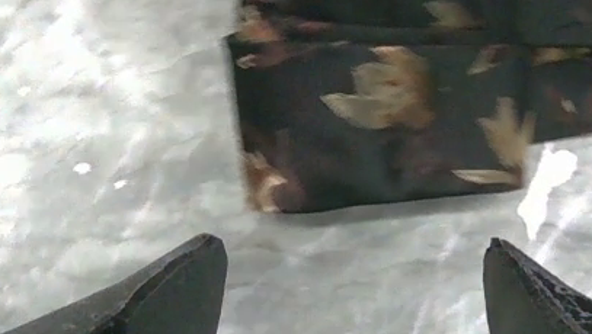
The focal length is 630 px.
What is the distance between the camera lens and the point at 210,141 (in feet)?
0.633

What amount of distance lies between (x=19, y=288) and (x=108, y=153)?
48 mm

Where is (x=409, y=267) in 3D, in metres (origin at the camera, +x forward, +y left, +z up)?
(0.213, -0.039, -0.035)

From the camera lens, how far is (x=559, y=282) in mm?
107

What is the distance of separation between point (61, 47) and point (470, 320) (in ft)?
0.525

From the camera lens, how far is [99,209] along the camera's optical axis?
0.634ft

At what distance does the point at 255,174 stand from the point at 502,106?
6.8cm

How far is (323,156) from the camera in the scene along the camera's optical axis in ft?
0.527

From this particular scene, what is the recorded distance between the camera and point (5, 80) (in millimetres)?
182

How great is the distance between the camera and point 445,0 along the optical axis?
0.154m

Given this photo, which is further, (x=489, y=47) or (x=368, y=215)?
(x=368, y=215)

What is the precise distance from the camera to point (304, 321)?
212mm

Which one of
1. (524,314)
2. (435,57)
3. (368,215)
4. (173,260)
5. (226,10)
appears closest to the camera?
(524,314)

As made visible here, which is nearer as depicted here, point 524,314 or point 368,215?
point 524,314

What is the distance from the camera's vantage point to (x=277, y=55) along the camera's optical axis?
0.511ft

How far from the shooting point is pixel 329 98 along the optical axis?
6.11 inches

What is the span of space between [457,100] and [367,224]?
0.061 metres

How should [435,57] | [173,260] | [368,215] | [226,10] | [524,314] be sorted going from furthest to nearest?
[368,215], [226,10], [435,57], [173,260], [524,314]

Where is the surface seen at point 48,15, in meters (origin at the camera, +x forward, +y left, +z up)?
(0.179, 0.066, 0.041)

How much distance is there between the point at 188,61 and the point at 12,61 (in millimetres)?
46

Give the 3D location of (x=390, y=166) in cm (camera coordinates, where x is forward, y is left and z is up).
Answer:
(16.4, -2.5, 0.0)

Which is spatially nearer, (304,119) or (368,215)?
(304,119)

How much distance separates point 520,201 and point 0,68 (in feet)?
0.544
